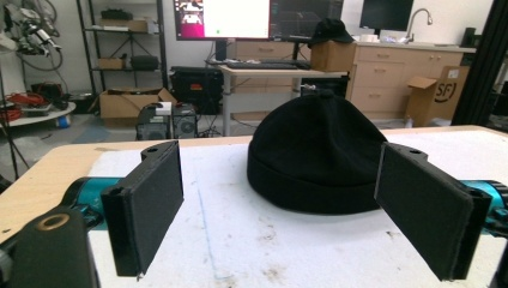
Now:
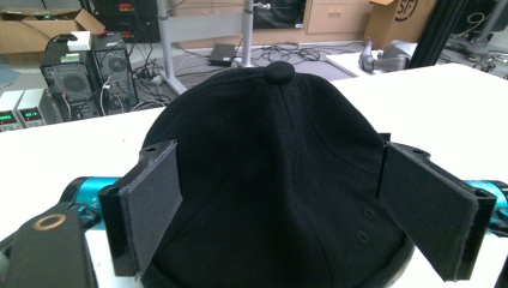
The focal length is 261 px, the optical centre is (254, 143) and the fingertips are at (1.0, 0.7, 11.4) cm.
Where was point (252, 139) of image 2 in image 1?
[313, 121]
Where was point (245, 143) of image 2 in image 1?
[310, 123]
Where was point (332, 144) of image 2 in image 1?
[355, 134]
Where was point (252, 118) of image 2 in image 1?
[313, 112]
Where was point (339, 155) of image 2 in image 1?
[358, 140]
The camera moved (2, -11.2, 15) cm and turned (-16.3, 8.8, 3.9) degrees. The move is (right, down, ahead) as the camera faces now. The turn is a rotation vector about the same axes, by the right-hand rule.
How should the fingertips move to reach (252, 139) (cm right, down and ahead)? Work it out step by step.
Same point in image 1: (313, 121)
Lens distortion: small
Without the rotation = (313, 121) rotated by (16.3, -8.8, -3.9) degrees = (270, 41)
Shift in y = 41 - 139 = -98 px
Pixels from centre = 41 - 143 = -102 px
Depth = (focal length * move down - pixels from centre * move ahead) / shift = (261 * (-11.2) - (-102) * 15) / (-98) = (-2923.2 - (-1530)) / (-98) = -1393.2 / (-98) = 14.2 cm
Right of the camera = (x - centre x) * depth / focal length = (252 - 254) * 14.2 / 261 = -0.1 cm
Down from the camera = (y - centre y) * depth / focal length = (139 - 143) * 14.2 / 261 = -0.2 cm
From the fingertips = (right, down, depth) - fingertips = (-0.1, -0.2, 14.2) - (1.0, 0.7, 11.4) = (-1.1, -0.9, 2.8) cm
Between the fingers? no
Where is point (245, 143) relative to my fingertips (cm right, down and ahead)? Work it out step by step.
Same point in image 1: (310, 123)
Lens distortion: small
Without the rotation = (310, 123) rotated by (16.3, -8.8, -3.9) degrees = (267, 43)
Shift in y = 43 - 143 = -100 px
Pixels from centre = 43 - 143 = -100 px
Depth = (focal length * move down - pixels from centre * move ahead) / shift = (261 * (-11.2) - (-100) * 15) / (-100) = (-2923.2 - (-1500)) / (-100) = -1423.2 / (-100) = 14.2 cm
Right of the camera = (x - centre x) * depth / focal length = (245 - 254) * 14.2 / 261 = -0.5 cm
Down from the camera = (y - centre y) * depth / focal length = (143 - 143) * 14.2 / 261 = 0.0 cm
From the fingertips = (right, down, depth) - fingertips = (-0.5, 0.0, 14.2) - (1.0, 0.7, 11.4) = (-1.5, -0.7, 2.8) cm
Between the fingers? no
